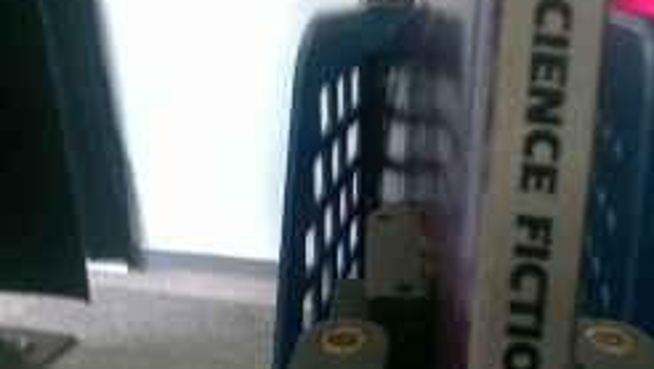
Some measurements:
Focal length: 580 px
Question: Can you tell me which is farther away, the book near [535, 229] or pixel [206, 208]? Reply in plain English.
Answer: Of the pair the book near [535, 229] and pixel [206, 208], the one farther out is pixel [206, 208].

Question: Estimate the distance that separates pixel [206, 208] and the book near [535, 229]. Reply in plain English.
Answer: distance from pixel [206, 208] to the book near [535, 229] is roughly 1.81 m

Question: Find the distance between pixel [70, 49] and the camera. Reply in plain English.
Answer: The camera is separated from pixel [70, 49] by 1.67 m.

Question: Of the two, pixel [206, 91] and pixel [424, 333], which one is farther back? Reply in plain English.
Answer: Between pixel [206, 91] and pixel [424, 333], the object deeper in the scene is pixel [206, 91].

